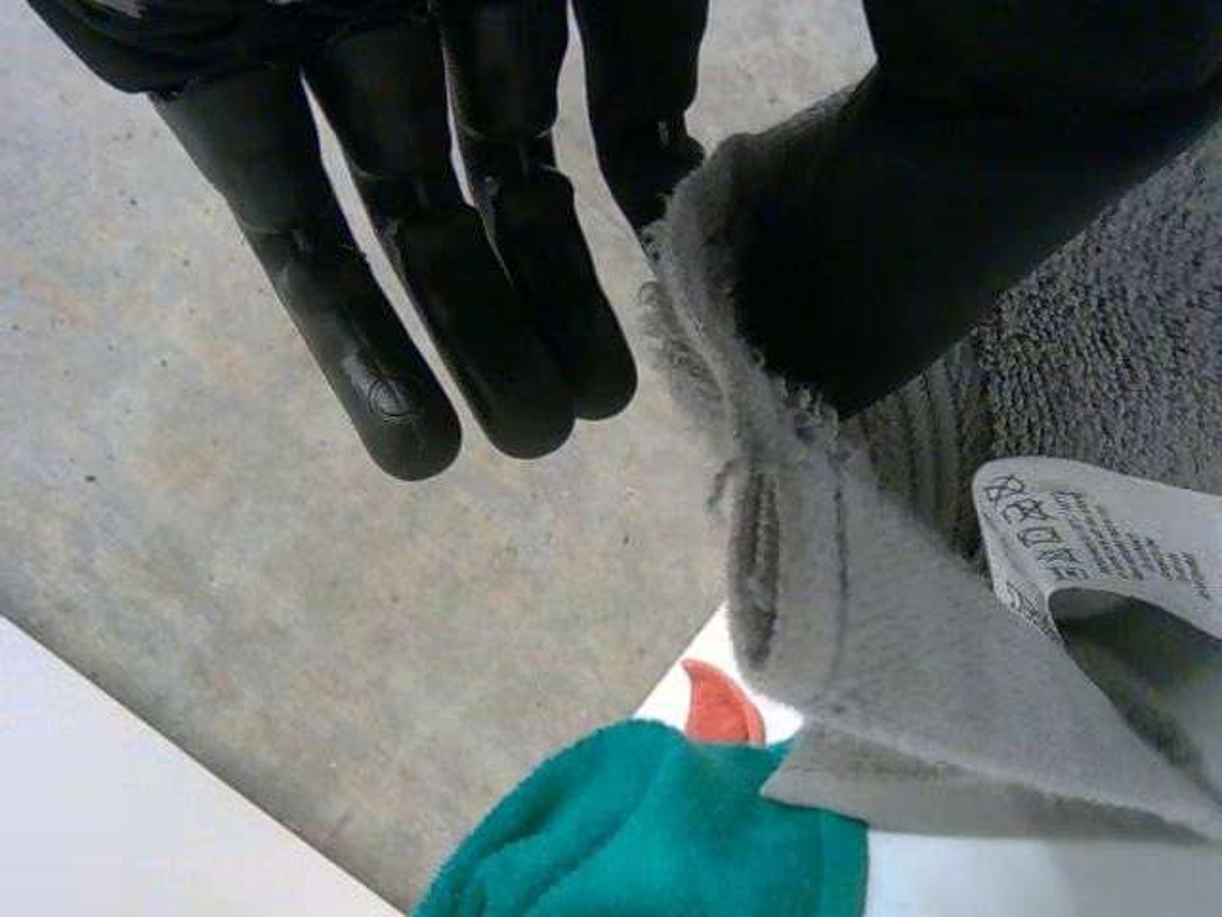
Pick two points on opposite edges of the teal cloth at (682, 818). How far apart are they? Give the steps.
Physical span ~ 15.4 cm
Endpoints: (487, 818), (846, 818)
Span in pixels = 846 - 487 = 359 px
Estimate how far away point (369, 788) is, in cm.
62.4
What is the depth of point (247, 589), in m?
0.61
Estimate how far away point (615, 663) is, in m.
0.64
